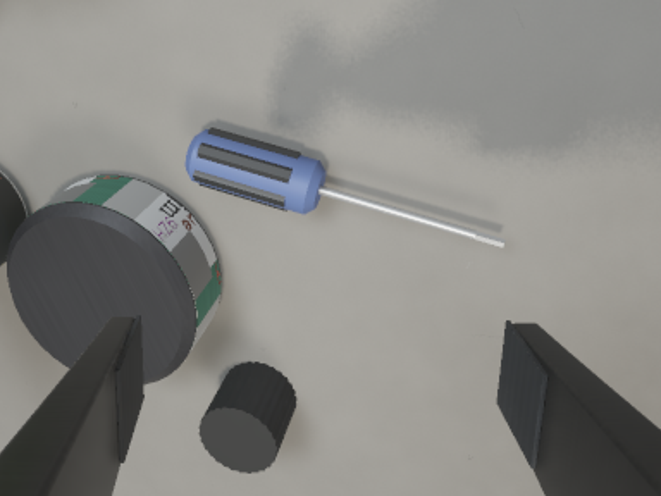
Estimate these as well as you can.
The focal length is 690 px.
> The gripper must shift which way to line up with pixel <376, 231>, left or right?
Right
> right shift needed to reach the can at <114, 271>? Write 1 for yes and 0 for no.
0
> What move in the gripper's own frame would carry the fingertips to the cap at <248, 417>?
Left by 0.7 in, then down by 4.1 in, then forward by 5.1 in
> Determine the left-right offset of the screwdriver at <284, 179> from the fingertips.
Left by 0.2 in
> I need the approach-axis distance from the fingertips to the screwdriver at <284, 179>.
4.7 in
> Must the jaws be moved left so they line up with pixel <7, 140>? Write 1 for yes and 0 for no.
1
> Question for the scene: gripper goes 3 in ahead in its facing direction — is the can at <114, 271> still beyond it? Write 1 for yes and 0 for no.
1
